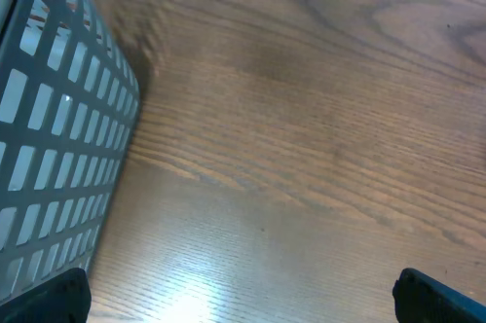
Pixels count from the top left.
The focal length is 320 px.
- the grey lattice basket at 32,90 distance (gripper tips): 15.7 centimetres
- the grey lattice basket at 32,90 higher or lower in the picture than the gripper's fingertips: higher
